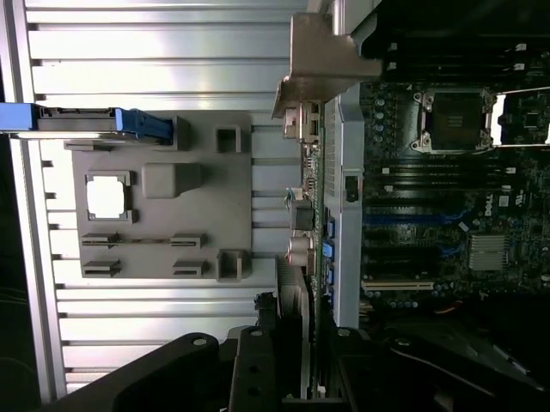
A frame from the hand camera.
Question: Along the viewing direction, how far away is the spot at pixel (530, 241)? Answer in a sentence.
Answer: Looking through the camera, the spot at pixel (530, 241) is about 42.0 cm away.

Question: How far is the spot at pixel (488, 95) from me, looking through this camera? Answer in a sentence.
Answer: The distance between the lens and the spot at pixel (488, 95) is 39.0 cm.

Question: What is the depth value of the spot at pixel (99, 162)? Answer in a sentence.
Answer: The depth of the spot at pixel (99, 162) is 41.3 cm.

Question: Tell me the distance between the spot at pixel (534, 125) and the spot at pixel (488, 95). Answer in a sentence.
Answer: The distance from the spot at pixel (534, 125) to the spot at pixel (488, 95) is 6.8 cm.

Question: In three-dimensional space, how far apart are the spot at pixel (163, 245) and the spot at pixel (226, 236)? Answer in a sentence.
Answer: The spot at pixel (163, 245) and the spot at pixel (226, 236) sit about 7.7 cm from each other.

